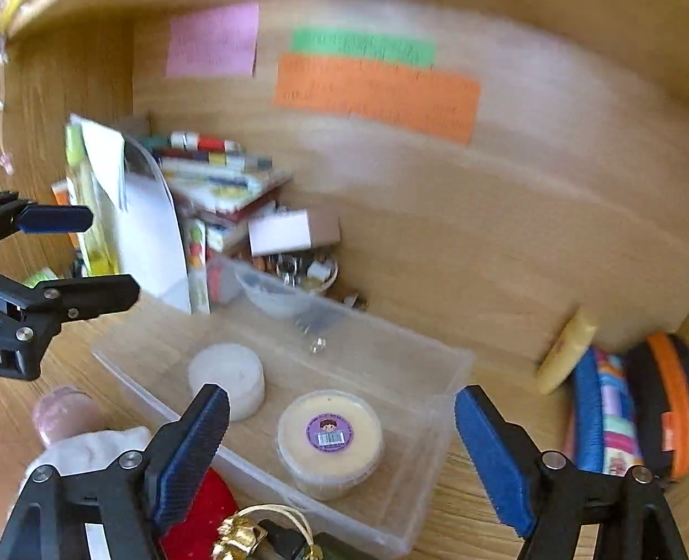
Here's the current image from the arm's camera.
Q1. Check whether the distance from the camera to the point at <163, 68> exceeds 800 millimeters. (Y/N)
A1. N

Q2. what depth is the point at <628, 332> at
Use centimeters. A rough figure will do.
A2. 29

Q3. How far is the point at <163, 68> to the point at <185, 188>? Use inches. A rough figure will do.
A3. 9

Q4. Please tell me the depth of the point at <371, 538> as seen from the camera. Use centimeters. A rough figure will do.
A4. 14

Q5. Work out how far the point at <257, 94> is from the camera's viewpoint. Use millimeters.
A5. 335

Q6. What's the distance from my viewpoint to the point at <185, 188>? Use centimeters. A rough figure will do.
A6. 30

